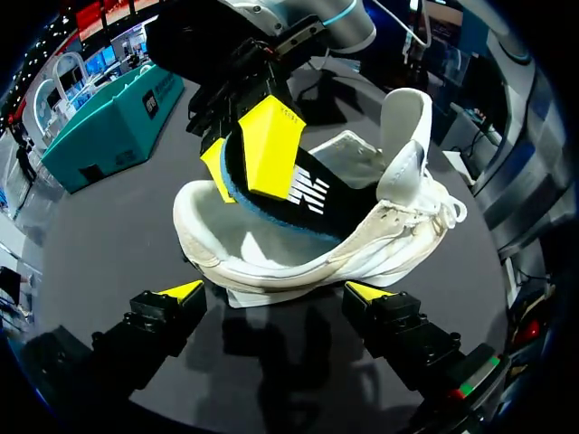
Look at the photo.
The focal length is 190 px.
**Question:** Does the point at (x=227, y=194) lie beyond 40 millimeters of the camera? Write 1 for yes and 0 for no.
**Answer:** 1

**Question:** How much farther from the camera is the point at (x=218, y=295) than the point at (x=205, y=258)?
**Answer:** 78 millimeters

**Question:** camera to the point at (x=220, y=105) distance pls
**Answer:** 114 millimeters

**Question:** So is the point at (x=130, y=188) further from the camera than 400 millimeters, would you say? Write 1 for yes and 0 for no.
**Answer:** 0

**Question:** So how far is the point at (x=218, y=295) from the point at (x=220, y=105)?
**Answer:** 170 millimeters

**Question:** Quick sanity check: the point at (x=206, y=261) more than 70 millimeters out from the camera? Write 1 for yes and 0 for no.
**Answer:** 1

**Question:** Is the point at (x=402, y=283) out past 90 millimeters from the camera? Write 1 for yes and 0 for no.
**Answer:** 1

